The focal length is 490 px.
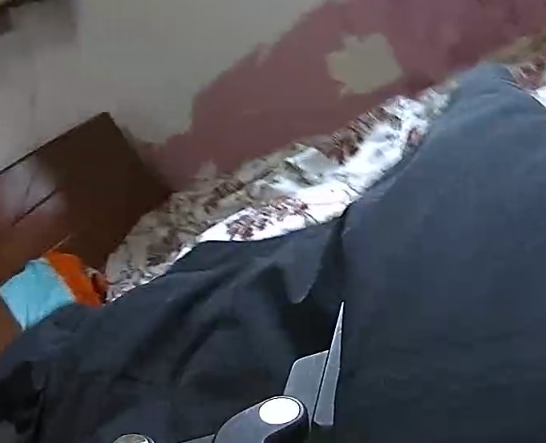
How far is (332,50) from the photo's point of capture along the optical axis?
1331 mm

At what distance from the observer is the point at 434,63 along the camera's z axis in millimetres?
1138

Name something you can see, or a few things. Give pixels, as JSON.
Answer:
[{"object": "black garment", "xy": [173, 332]}]

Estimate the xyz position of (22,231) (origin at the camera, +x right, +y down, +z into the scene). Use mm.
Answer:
(-832, 40, 1470)

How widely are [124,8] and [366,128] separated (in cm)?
115.6

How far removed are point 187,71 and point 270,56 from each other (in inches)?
14.09

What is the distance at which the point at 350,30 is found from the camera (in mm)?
1271

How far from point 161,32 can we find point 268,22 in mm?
457

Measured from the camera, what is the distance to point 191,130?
1773mm

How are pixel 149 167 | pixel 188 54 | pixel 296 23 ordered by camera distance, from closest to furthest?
1. pixel 296 23
2. pixel 188 54
3. pixel 149 167

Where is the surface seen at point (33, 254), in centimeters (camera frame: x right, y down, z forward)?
(-79.0, 11.1, 146.7)

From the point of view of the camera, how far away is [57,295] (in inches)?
51.03

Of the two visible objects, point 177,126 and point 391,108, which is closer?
point 391,108

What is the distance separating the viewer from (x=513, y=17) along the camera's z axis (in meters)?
0.959

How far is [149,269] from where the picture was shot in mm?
1408

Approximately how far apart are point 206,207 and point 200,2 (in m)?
0.668

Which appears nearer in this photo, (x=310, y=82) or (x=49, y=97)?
(x=310, y=82)

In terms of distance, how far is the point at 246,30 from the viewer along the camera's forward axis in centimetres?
145.0
